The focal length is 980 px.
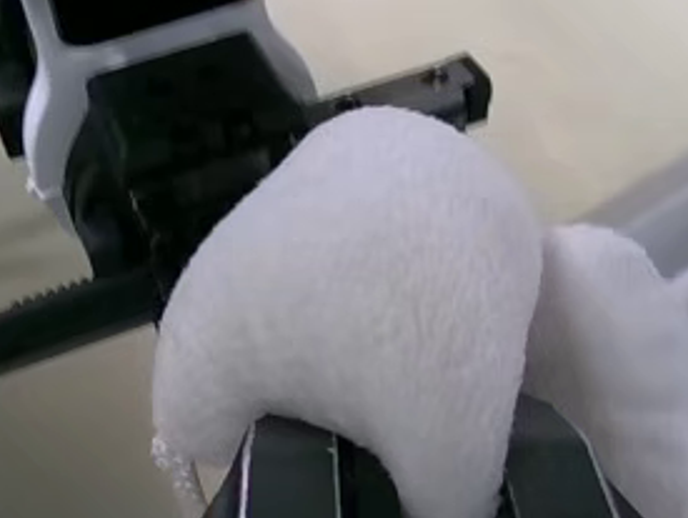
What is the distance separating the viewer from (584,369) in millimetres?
94

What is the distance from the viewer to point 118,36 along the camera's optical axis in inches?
7.17

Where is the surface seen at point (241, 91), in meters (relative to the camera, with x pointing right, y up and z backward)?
(-0.020, 0.031, -0.190)

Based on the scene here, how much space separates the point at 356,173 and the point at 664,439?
1.60 inches

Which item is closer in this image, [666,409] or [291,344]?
[291,344]

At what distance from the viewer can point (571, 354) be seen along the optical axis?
9.4 cm

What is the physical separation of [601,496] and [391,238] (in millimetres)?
26

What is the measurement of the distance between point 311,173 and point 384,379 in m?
0.025

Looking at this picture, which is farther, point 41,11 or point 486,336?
point 41,11

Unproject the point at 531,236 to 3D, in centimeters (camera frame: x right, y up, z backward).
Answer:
(1.7, 0.2, -9.0)

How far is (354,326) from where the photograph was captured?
0.077 meters

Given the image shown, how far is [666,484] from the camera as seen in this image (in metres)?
0.096

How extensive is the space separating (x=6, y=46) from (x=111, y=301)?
0.077 meters

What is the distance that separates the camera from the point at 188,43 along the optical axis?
19.2 cm

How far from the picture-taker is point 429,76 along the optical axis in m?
0.206

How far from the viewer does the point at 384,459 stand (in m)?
0.074

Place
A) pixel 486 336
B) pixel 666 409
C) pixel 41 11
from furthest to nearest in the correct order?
1. pixel 41 11
2. pixel 666 409
3. pixel 486 336

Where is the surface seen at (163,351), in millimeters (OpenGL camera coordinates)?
(-17, -9, -94)

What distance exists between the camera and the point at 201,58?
0.630ft

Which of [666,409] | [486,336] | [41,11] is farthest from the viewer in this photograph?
[41,11]

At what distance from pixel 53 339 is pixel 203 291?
0.111 m

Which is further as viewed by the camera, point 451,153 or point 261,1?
point 261,1
